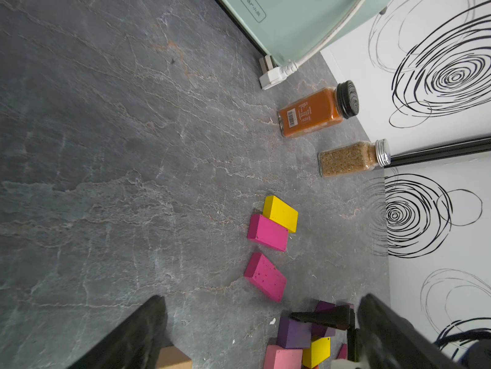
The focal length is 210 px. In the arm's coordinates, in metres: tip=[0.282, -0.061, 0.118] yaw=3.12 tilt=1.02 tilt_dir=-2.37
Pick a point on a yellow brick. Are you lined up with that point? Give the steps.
Yellow brick: pixel (278, 212)
Spot straight below the gripper: (158, 271)
Offset right in the image ≈ 0.142 m
Offset up in the image ≈ 0.051 m
Image right, in the arm's axes = (cos(yaw), sin(yaw)) = (cos(3.12), sin(3.12)) = (-1.000, 0.022)
Image up, in the arm's axes = (-sin(yaw), cos(yaw)) = (-0.022, -1.000)
Move = offset right × image right + offset up × image up = 0.142 × (-1.000, 0.022) + 0.051 × (-0.022, -1.000) = (-0.143, -0.048) m
New position = tip + move = (0.282, -0.061) + (-0.143, -0.048) = (0.139, -0.109) m
Length of the move = √((-0.143)² + (-0.048)²) = 0.151 m
Lined up (within 0.02 m)? 0.151 ≥ 0.02, so no
